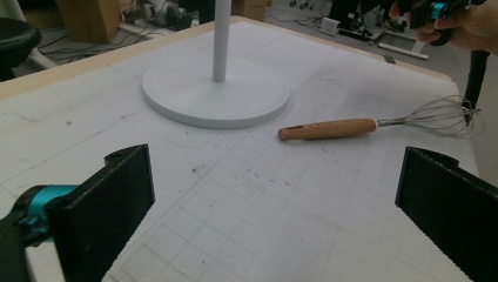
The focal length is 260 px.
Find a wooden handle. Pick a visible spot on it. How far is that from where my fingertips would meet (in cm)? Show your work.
Where the fingertips would meet: at (270, 158), depth ≈ 11.4 cm
Wooden handle: at (347, 127), depth ≈ 30.3 cm
Forward = object depth − fingertip depth = 30.3 − 11.4 = 18.9 cm
Right of the fingertips ≈ 10.7 cm
Down from the fingertips ≈ -2.4 cm
Distance = √(forward² + right² + down²) = √(18.9² + 10.7² + (-2.4)²) = 21.9 cm
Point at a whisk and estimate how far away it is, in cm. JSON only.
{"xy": [449, 118], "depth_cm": 40.3}
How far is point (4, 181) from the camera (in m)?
0.20
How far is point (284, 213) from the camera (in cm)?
21.8
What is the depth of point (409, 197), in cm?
9.0
